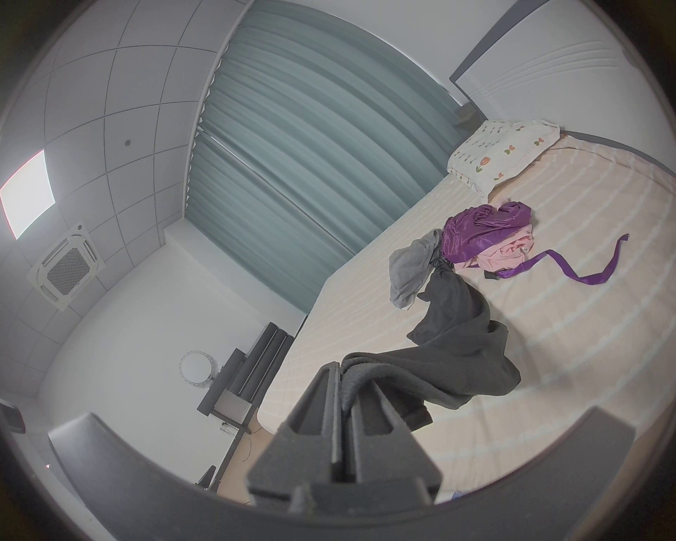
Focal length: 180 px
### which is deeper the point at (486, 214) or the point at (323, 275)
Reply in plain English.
The point at (323, 275) sits farther back.

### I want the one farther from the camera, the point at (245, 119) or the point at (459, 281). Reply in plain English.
The point at (245, 119) is more distant.

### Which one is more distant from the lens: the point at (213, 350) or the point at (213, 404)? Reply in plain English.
The point at (213, 350) is more distant.

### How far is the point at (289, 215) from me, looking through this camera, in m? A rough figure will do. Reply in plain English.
Around 2.0m.

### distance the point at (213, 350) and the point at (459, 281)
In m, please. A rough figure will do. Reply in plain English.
Estimated: 3.1m.

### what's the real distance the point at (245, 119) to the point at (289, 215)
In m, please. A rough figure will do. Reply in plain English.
Roughly 1.1m.

